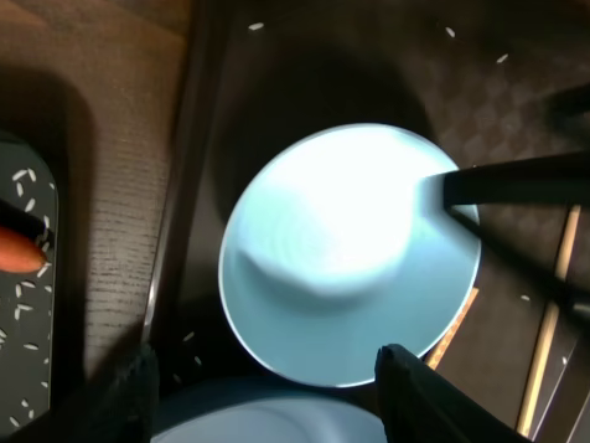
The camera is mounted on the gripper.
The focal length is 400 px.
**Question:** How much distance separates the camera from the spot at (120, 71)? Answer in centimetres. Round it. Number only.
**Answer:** 18

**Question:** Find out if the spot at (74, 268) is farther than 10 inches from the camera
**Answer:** No

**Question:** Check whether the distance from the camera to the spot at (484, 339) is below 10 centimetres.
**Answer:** No

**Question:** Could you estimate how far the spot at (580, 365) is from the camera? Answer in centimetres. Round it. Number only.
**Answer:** 29

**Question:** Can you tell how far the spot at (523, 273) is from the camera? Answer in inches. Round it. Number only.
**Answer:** 10

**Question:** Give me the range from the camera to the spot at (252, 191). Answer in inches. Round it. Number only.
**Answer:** 6

